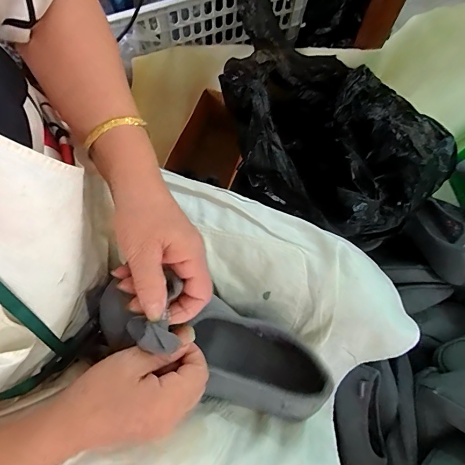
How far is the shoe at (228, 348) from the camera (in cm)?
33.5
